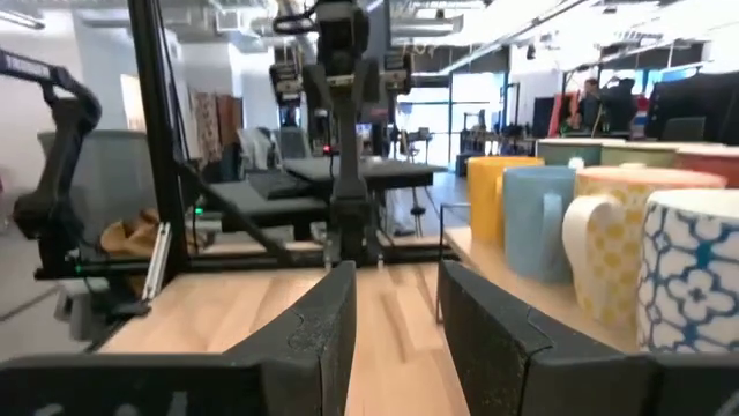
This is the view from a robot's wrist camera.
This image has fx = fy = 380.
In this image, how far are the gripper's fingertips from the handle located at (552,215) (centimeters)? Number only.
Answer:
23.9
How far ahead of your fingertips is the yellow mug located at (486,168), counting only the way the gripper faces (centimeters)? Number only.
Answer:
33.1
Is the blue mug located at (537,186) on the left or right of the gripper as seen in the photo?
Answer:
right
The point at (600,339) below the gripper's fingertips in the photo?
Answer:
yes
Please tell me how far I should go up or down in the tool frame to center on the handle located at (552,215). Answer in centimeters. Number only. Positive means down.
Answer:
5.3
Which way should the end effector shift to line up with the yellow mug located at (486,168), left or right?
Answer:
right
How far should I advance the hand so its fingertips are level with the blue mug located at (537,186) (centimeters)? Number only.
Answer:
21.2
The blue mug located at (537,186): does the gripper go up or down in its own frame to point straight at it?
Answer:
down
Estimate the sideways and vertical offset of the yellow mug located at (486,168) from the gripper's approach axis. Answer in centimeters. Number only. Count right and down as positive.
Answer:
(13.0, 5.0)
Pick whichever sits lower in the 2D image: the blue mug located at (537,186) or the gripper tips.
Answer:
the gripper tips
